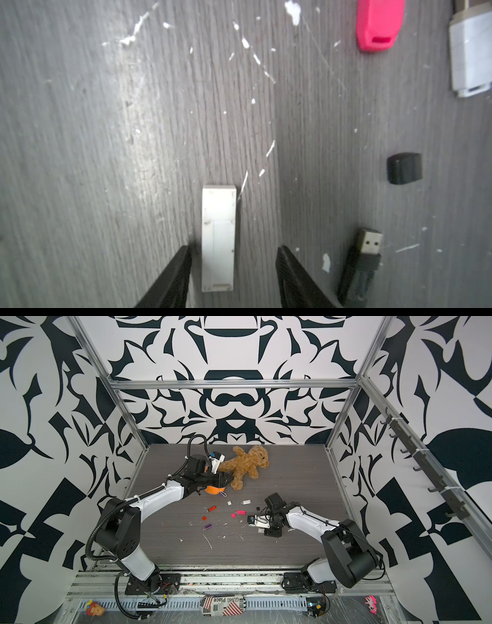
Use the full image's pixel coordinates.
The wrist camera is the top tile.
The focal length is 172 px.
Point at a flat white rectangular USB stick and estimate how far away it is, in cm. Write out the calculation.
Position in the image: (219, 212)
Opposite edges: (217, 291), (219, 184)
Span in the image = √((219 - 217)² + (291 - 184)²) = 107 px
Physical span ≈ 5.6 cm
Depth = focal length × physical span / span in the image = 172 × 5.6 / 107 = 9.0 cm
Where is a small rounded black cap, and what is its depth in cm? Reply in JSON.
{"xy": [404, 168], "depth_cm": 9.6}
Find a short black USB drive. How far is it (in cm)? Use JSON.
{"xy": [362, 263], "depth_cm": 10.2}
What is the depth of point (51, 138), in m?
0.08
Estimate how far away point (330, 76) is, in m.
0.09
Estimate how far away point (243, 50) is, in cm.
8.6
